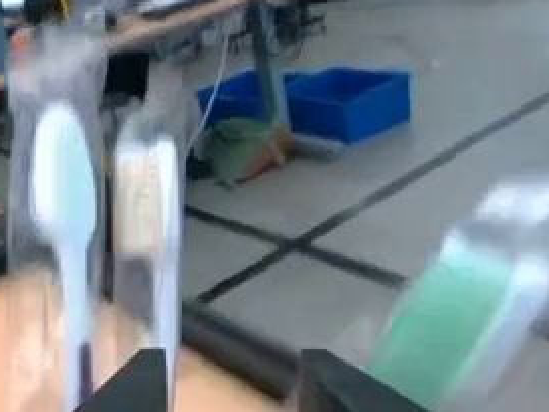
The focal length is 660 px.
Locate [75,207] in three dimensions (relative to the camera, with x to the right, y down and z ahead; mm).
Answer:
(-44, 0, 142)

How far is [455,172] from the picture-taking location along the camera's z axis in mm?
2559

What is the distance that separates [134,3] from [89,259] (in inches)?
100.33

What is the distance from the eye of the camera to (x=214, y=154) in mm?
2853

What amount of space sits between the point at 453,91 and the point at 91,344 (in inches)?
134.01

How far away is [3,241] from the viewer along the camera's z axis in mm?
489

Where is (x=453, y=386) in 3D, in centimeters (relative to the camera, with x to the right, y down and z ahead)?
(2.8, 2.9, 10.6)

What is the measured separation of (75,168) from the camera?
14.4cm

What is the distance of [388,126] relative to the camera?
3.103 metres

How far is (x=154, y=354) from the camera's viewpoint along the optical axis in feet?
0.332

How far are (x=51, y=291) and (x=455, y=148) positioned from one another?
2.727 meters

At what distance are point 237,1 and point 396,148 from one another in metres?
0.941

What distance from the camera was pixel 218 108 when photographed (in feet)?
10.476

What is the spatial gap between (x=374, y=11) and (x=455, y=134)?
8.066 feet

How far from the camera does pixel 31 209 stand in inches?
5.43

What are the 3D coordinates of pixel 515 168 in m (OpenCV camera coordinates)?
(0.831, -0.122, 2.492)

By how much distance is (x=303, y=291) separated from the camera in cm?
193.9
